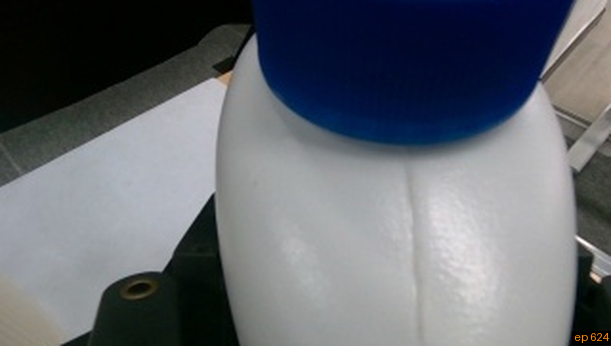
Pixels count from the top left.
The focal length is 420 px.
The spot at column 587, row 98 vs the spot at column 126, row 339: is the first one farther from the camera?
Yep
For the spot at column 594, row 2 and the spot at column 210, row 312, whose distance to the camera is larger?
The more distant is the spot at column 594, row 2.
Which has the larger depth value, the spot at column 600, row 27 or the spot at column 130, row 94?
The spot at column 600, row 27 is the more distant one.
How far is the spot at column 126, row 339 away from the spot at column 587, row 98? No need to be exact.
roughly 6 feet
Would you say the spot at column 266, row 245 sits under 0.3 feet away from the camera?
Yep
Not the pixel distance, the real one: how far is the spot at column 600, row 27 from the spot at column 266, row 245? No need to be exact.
8 feet
